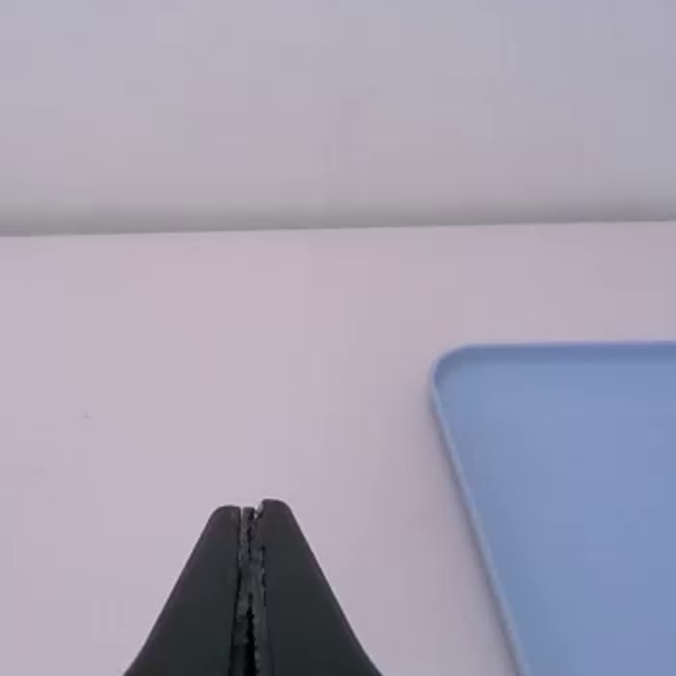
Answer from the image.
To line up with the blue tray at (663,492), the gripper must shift right.
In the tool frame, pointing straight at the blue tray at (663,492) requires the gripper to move down.
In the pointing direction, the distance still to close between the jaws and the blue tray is 20 centimetres.
